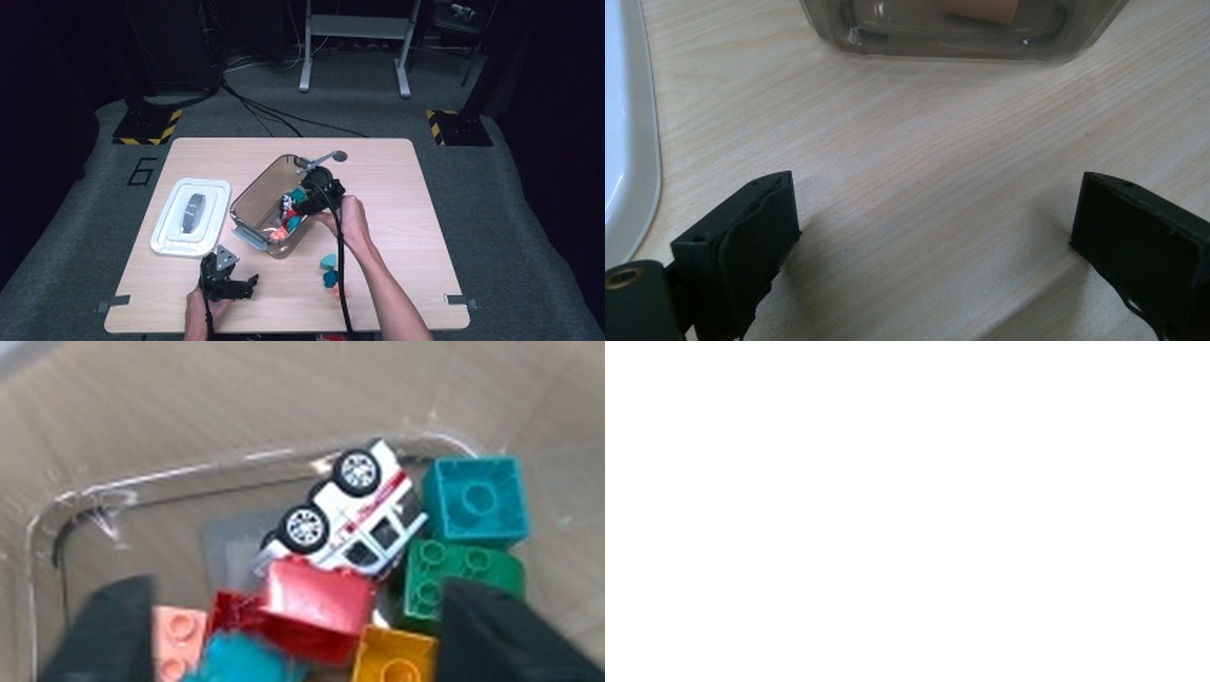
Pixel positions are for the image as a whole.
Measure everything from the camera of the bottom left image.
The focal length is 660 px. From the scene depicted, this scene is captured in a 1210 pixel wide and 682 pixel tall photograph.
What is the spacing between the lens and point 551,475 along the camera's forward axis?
29.0cm

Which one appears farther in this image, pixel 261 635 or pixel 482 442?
pixel 482 442

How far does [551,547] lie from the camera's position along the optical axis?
0.28m

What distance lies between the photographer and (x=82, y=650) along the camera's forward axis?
78 mm

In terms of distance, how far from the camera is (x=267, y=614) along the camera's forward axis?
0.22 meters

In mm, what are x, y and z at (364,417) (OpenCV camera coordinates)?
(26, -40, 299)

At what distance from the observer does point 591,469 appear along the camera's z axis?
292 millimetres

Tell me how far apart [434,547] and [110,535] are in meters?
0.13

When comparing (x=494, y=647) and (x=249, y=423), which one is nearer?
(x=494, y=647)

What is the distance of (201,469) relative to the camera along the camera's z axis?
28.4 centimetres

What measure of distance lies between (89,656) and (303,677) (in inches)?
6.86

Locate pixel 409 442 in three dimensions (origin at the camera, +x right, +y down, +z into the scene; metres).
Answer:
(0.045, -0.029, 0.294)

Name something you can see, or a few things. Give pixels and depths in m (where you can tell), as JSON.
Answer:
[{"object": "orange brick", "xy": [395, 680], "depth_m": 0.222}, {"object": "green brick", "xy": [458, 577]}, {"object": "small white toy car", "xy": [349, 523], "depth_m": 0.229}, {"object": "salmon brick", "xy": [179, 647], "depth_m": 0.224}]

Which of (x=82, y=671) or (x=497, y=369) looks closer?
(x=82, y=671)

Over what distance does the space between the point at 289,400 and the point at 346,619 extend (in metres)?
0.12

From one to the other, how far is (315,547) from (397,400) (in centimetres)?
10.7

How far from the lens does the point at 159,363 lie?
0.31m

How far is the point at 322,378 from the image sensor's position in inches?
12.09
